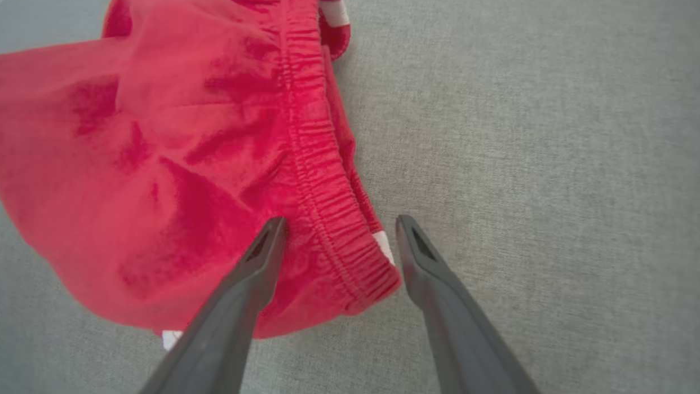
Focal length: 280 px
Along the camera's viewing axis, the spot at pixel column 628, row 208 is 12.8 cm out.
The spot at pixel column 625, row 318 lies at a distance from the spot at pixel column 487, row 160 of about 9.3 cm.
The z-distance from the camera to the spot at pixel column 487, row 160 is 14.6 cm.
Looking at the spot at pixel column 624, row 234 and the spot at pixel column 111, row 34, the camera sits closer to the spot at pixel column 624, row 234.
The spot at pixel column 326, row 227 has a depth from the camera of 10.4 cm.
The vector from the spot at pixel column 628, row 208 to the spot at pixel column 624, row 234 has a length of 1.3 cm.
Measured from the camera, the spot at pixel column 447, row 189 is 14.4 cm away.
